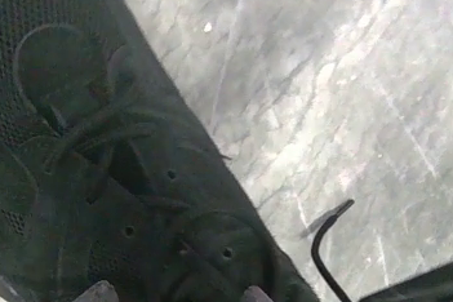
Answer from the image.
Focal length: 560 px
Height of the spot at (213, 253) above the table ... 9.4 centimeters
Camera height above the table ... 23.9 centimeters
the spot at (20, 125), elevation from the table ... 6.6 centimeters
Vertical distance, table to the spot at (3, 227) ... 5.4 centimeters
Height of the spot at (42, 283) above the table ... 5.8 centimeters
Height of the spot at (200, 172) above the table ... 7.8 centimeters
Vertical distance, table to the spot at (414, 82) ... 0.0 centimeters
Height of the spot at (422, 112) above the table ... 0.0 centimeters
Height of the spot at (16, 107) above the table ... 6.8 centimeters
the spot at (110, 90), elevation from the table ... 7.2 centimeters
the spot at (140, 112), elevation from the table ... 7.3 centimeters
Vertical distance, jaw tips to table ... 11.1 centimeters
